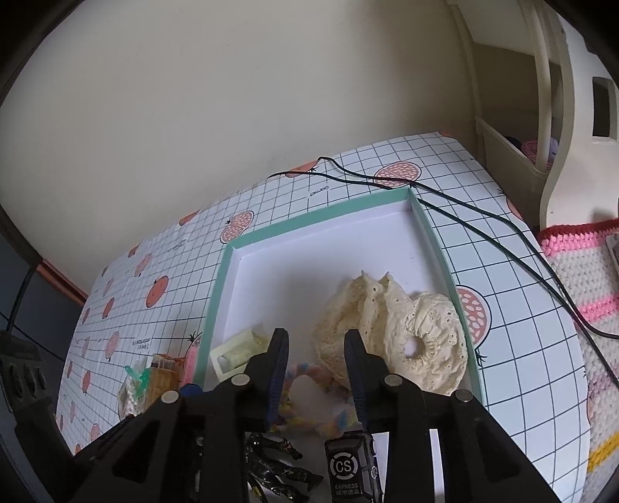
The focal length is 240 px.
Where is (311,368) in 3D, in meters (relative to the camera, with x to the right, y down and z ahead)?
(-0.002, 0.073, 0.172)

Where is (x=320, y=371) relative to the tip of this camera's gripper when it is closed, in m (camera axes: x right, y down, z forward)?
(0.003, 0.036, 0.036)

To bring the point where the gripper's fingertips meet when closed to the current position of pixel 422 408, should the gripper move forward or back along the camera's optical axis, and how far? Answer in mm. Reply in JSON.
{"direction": "back", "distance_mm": 70}

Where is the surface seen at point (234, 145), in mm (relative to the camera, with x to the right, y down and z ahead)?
(-160, -255, 409)

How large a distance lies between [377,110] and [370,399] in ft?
1.441

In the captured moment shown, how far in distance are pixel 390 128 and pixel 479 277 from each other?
0.333 m

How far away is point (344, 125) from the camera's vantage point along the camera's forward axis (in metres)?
0.372

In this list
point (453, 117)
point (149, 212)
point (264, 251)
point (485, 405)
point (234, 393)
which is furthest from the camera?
point (149, 212)

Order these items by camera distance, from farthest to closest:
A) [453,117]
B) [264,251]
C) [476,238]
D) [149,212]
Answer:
[149,212] > [453,117] > [264,251] > [476,238]

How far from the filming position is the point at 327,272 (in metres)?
0.237

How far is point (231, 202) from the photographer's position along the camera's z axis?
1.425 ft

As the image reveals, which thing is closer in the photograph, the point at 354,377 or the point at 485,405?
the point at 354,377

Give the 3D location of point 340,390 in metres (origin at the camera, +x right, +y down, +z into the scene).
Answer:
(0.019, 0.083, 0.154)

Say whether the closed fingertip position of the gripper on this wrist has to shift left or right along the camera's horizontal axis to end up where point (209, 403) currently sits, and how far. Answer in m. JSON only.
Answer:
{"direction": "left", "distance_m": 0.037}

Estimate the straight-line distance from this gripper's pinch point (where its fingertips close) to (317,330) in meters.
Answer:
0.058

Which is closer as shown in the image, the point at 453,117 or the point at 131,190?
the point at 453,117

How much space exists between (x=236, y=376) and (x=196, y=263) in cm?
33.3

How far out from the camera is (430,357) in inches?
5.53

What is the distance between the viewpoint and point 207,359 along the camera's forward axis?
8.35 inches

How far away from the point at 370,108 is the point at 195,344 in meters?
0.460

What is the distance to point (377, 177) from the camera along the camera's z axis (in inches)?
11.76

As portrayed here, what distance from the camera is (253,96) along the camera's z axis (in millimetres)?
330

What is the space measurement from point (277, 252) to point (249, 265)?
42 mm

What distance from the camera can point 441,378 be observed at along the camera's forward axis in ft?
0.423

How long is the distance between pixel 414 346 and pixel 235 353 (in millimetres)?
146

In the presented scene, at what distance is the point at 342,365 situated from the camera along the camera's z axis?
152 millimetres

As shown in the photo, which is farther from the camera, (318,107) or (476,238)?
(318,107)
